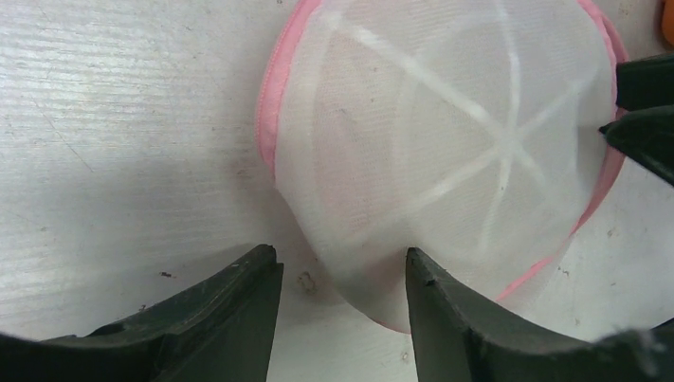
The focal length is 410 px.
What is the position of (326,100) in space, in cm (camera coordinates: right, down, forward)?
(-0.3, -2.7, 12.3)

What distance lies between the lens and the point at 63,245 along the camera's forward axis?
131mm

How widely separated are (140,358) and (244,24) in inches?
5.05

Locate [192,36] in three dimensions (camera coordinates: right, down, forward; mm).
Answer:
(-49, -53, 145)

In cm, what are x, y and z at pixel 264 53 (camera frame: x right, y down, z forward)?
(-2.7, -5.1, 15.7)

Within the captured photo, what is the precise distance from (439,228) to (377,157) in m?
0.036

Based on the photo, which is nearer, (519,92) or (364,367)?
(519,92)

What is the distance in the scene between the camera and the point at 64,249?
0.131 metres

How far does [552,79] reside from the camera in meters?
0.157

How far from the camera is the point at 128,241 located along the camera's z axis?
14.0 centimetres

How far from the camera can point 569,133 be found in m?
0.163

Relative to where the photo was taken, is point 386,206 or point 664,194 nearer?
point 386,206

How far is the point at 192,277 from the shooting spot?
151 mm

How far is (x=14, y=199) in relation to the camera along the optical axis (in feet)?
0.409

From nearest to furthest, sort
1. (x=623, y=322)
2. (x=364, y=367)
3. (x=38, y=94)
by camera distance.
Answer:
(x=38, y=94)
(x=364, y=367)
(x=623, y=322)

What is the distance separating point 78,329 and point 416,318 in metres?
0.110

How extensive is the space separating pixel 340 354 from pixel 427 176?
97 mm

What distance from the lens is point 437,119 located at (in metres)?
0.137

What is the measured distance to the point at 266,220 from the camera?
163mm

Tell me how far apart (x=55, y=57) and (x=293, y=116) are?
0.243 ft

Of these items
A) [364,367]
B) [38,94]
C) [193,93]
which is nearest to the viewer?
[38,94]

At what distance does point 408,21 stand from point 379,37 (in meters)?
0.012
